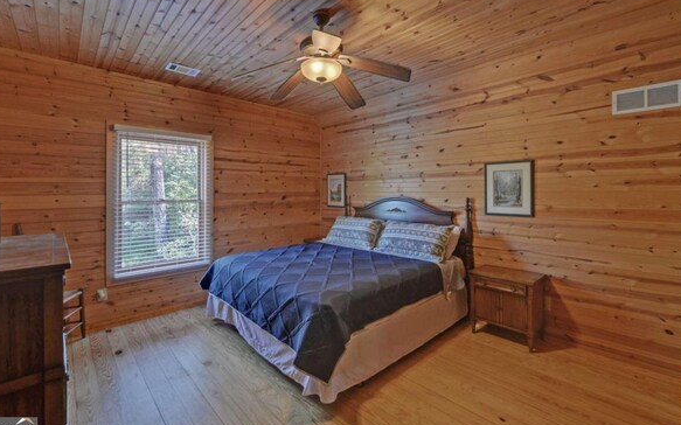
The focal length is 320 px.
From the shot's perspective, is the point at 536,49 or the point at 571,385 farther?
the point at 536,49

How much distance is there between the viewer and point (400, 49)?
9.54 feet

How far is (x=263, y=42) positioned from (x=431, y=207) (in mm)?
2526

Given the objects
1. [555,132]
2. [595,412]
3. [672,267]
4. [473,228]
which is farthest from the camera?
[473,228]

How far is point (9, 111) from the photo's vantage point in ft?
9.45

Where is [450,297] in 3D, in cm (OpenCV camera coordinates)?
(111, 85, 325)

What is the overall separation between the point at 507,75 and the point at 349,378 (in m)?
3.14

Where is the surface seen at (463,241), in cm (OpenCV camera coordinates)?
(137, 32, 359)

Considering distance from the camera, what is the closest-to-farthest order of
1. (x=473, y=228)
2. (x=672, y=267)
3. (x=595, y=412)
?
(x=595, y=412) < (x=672, y=267) < (x=473, y=228)

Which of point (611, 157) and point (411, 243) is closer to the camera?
point (611, 157)

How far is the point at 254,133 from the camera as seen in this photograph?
4.52 meters

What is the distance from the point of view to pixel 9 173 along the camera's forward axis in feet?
9.50

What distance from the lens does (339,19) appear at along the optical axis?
94.6 inches

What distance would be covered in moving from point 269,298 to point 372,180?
2.59 metres

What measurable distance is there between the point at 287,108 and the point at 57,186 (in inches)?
114

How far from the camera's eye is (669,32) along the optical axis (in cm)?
234

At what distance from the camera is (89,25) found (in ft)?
8.14

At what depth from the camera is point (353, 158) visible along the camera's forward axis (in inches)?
191

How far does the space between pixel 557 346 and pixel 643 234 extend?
3.86ft

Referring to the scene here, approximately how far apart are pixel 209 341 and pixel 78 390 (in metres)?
0.97

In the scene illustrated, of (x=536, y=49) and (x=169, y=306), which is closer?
(x=536, y=49)

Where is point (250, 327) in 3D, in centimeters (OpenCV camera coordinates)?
(-77, 99, 278)

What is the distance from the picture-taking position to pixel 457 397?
7.31 ft
